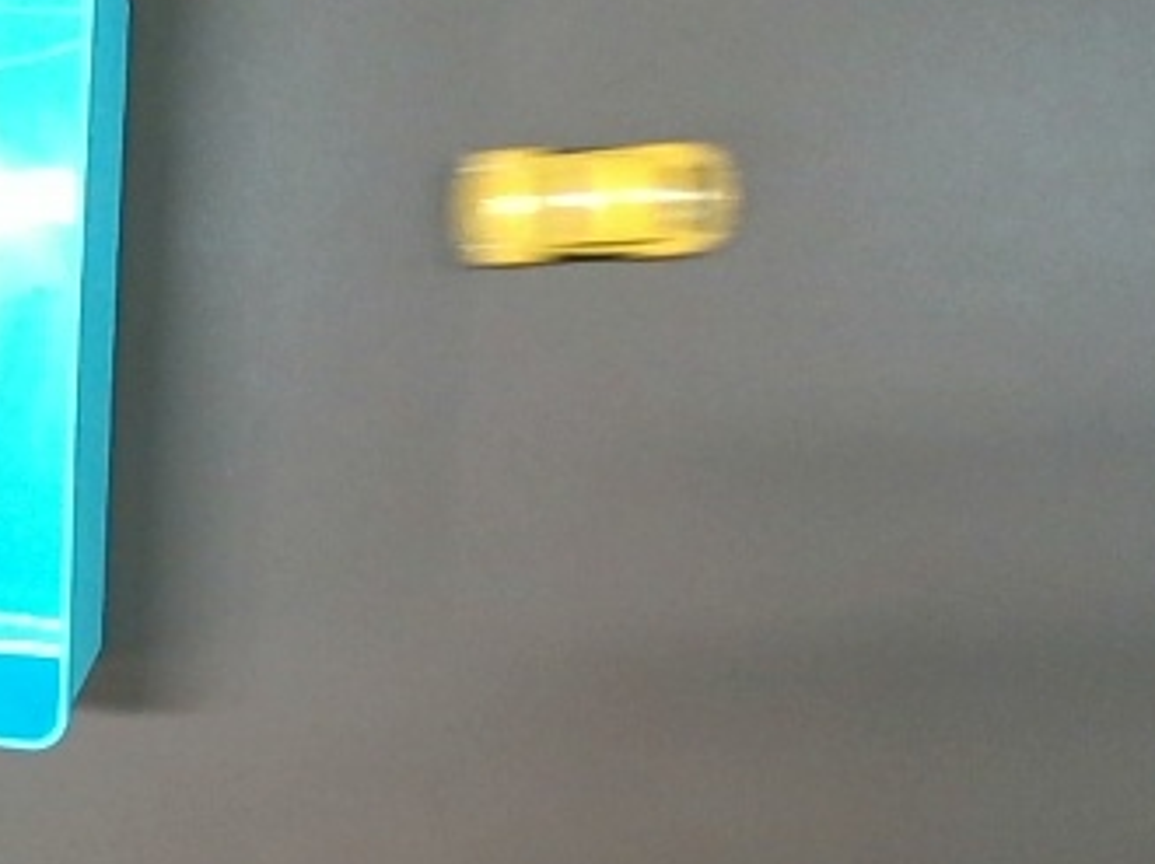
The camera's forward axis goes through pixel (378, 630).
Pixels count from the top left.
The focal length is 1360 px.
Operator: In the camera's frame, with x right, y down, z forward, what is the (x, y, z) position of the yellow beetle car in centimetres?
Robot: 11.1, -18.2, 57.0
